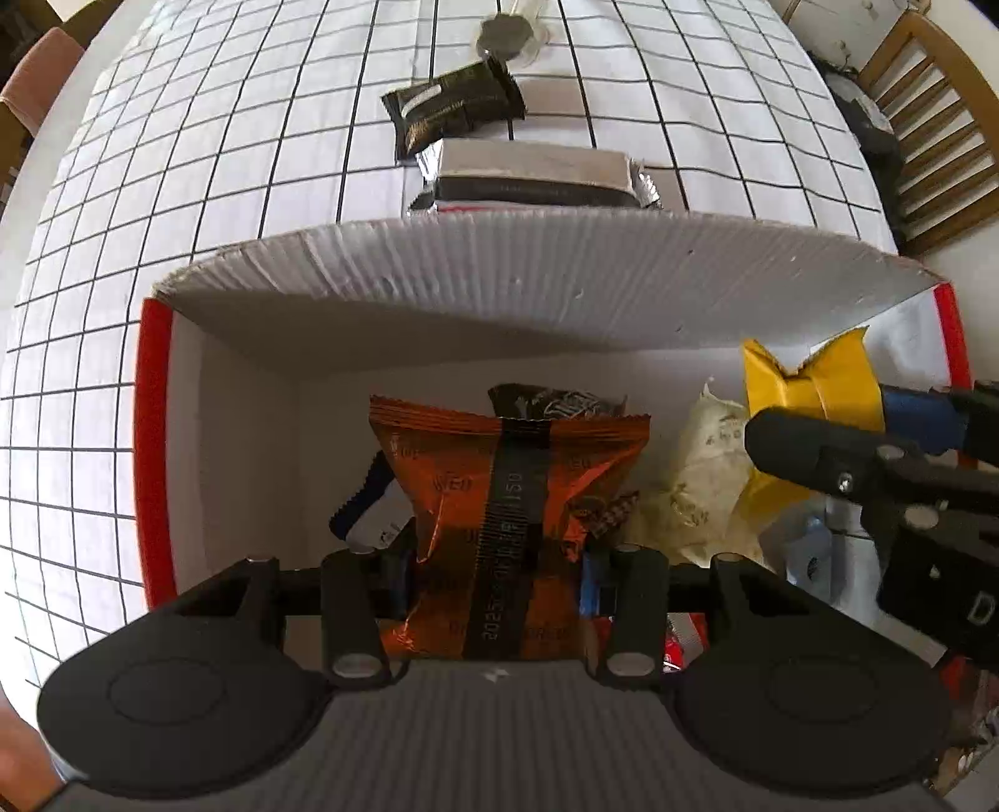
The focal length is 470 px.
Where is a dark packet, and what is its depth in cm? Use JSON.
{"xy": [555, 400], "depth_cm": 20.8}
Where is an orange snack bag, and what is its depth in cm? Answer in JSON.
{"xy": [506, 488], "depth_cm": 11.5}
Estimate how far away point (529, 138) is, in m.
0.234
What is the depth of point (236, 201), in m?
0.229
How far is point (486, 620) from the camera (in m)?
0.104
